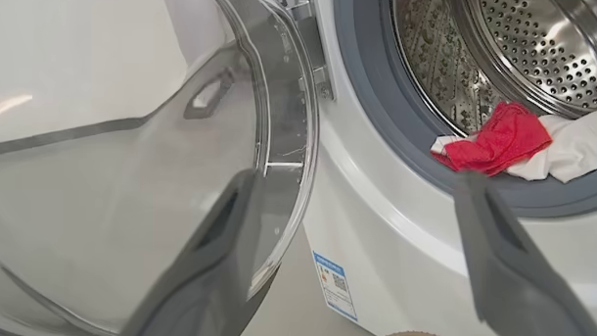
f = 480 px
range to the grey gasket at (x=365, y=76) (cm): 50.2
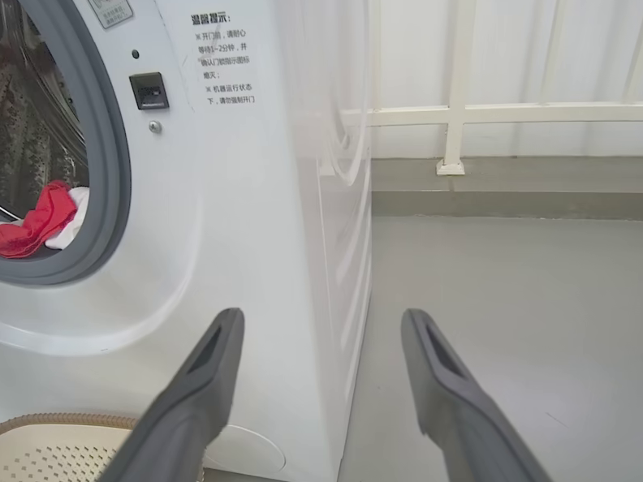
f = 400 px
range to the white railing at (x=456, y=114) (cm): 113.2
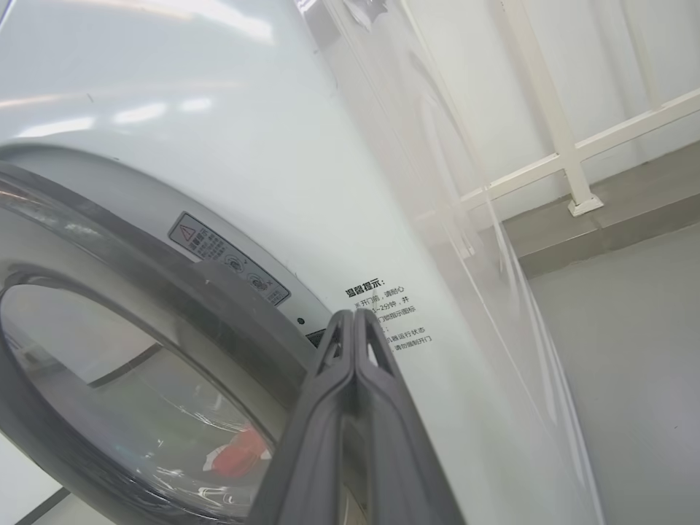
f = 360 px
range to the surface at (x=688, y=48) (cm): 85.3
